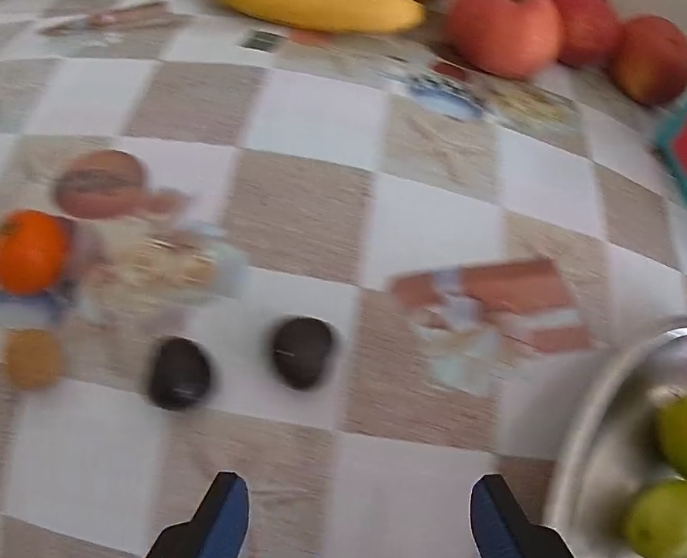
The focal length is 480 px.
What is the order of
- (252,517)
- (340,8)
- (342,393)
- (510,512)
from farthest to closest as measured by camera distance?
1. (340,8)
2. (342,393)
3. (252,517)
4. (510,512)

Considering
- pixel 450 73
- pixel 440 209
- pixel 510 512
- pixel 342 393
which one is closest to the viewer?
pixel 510 512

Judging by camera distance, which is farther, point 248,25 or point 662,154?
point 662,154

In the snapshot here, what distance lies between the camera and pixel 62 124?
218 mm

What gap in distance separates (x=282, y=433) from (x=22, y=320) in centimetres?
12.5

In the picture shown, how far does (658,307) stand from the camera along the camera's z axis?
0.745 ft

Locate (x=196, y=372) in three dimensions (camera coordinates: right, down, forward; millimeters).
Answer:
(-52, 32, 159)

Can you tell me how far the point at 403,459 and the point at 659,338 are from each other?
0.129 m

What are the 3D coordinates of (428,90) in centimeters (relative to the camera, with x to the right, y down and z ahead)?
(4.9, -11.2, 26.2)

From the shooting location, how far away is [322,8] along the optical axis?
25.4 cm

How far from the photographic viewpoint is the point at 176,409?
0.158 metres

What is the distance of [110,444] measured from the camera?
15.8 cm

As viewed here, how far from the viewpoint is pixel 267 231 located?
206 millimetres

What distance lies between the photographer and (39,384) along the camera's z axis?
150 millimetres

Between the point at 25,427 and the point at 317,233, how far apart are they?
15.0 cm

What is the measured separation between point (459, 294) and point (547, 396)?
0.061m

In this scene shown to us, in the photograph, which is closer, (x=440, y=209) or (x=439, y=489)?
(x=439, y=489)

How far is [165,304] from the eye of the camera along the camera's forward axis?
0.609 feet

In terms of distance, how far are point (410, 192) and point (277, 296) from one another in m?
0.083

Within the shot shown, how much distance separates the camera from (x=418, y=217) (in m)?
0.220

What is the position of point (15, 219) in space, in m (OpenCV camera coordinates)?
(-0.134, -0.030, 0.161)

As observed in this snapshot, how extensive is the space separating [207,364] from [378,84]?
0.183 m

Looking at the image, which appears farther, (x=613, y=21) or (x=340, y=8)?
(x=613, y=21)
